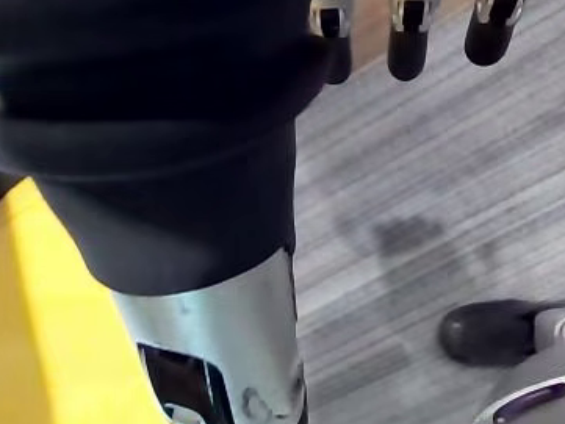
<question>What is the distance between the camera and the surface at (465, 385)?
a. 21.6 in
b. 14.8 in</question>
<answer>a. 21.6 in</answer>
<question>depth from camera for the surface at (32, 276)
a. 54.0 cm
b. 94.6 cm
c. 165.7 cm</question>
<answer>a. 54.0 cm</answer>
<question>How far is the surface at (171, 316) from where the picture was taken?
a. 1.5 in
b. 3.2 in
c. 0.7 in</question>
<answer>b. 3.2 in</answer>
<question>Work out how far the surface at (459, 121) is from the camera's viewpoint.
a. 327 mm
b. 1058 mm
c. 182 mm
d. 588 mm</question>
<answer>d. 588 mm</answer>
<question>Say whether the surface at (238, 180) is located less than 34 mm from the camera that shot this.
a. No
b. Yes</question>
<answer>a. No</answer>
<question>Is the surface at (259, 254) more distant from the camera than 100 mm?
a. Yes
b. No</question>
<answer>b. No</answer>
